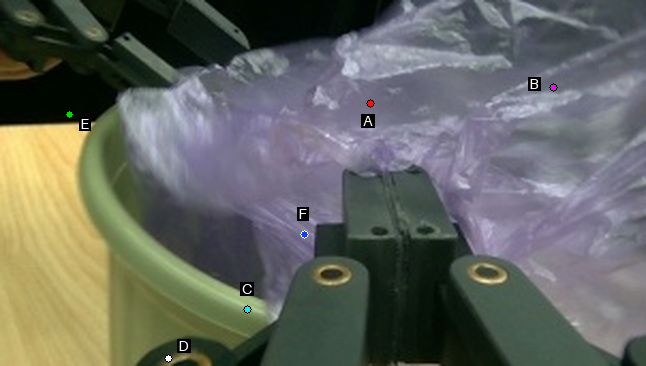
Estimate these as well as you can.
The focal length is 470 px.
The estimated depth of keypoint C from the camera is 13.7 cm.
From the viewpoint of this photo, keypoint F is 13.3 cm away.
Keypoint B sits 14.5 cm from the camera.
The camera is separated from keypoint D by 5.8 cm.
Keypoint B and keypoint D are 13.8 cm apart.
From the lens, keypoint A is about 14.5 cm away.
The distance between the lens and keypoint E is 142.4 cm.
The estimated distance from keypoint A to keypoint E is 150.9 cm.
